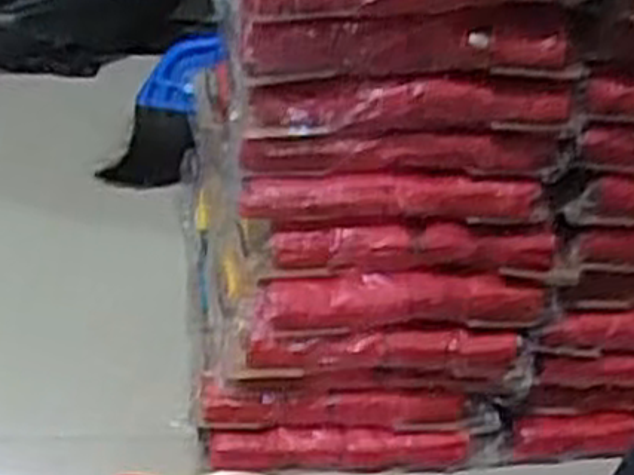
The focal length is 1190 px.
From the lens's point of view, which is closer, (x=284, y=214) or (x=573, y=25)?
(x=573, y=25)

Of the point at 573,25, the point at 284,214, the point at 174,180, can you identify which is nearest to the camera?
the point at 573,25

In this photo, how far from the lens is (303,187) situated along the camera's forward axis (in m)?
0.745

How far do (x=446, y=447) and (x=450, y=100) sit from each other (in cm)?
27.9

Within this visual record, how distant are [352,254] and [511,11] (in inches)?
7.34

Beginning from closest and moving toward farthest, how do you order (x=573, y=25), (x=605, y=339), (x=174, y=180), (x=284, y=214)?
(x=573, y=25) < (x=284, y=214) < (x=605, y=339) < (x=174, y=180)

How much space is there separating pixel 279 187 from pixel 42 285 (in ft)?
1.301

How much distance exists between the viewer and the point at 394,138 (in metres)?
0.733

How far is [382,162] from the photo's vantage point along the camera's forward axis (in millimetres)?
743

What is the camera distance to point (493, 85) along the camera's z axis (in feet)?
2.331

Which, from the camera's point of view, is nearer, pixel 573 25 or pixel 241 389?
pixel 573 25

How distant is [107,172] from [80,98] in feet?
0.523

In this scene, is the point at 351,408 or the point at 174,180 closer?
the point at 351,408

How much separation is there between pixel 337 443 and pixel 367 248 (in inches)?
6.45

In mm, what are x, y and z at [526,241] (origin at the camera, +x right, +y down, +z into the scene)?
(134, 3, 775)

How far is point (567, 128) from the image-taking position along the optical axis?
73.1 cm

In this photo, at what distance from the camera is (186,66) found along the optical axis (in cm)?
114.4

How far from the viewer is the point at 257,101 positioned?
70.1 centimetres

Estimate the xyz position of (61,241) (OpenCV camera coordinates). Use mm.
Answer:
(-225, 3, 1046)

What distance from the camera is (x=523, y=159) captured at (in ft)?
2.439

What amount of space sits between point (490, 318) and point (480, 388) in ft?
0.208

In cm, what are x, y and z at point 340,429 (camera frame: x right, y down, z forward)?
(1.7, 13.8, 85.0)

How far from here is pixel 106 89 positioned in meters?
1.264
